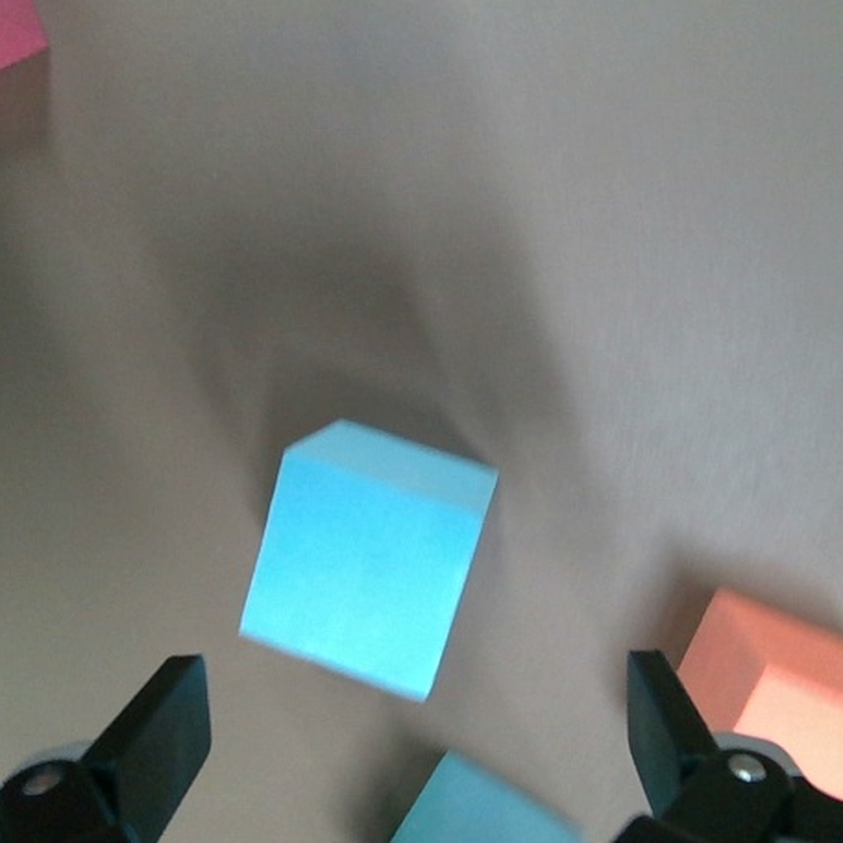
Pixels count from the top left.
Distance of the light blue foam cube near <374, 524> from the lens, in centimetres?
Approximately 20.5 centimetres.
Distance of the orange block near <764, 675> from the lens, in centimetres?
Approximately 20.1 centimetres.
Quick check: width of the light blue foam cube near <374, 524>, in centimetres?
Approximately 6.0 centimetres.
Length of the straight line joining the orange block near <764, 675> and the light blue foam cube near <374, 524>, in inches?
Approximately 4.7 inches.
